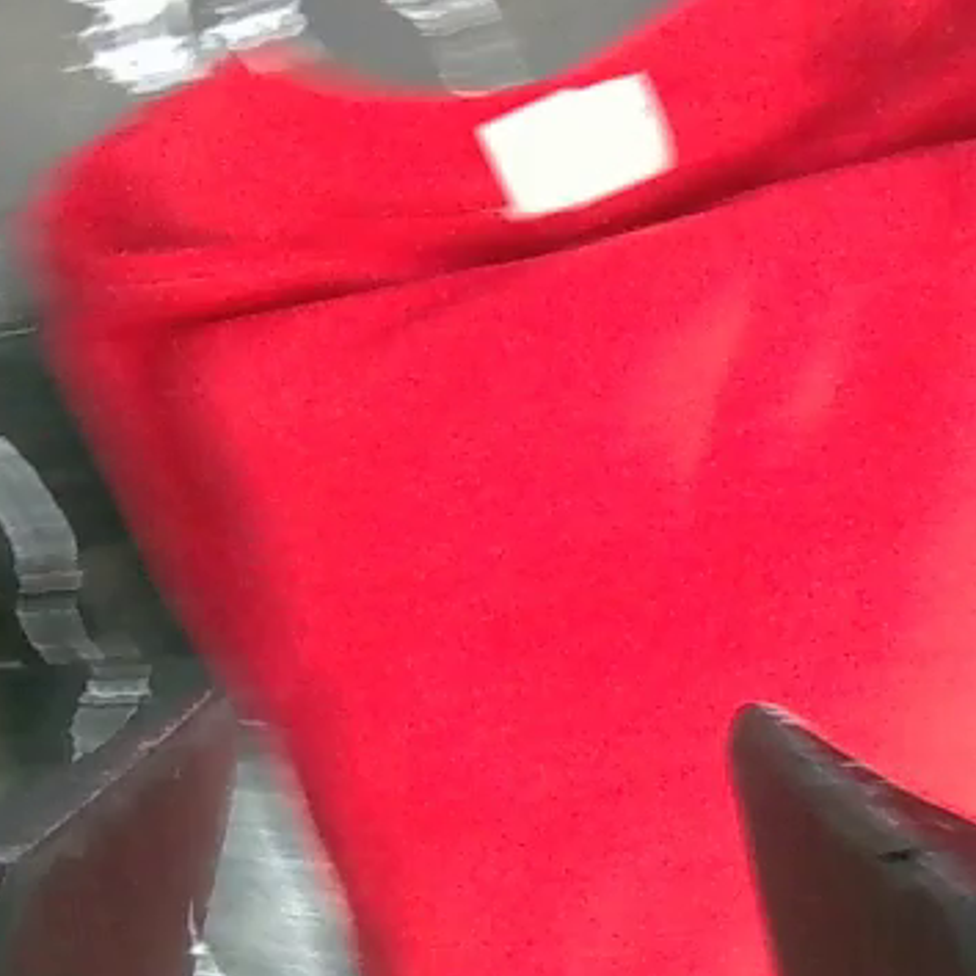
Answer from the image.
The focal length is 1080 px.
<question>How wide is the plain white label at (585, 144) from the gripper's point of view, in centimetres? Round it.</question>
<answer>Around 3cm</answer>
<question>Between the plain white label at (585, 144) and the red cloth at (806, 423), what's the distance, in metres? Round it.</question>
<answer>Around 0.08m</answer>
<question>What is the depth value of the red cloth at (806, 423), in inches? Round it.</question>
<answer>Around 9in</answer>
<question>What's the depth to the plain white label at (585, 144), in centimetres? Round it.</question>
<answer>Around 23cm</answer>
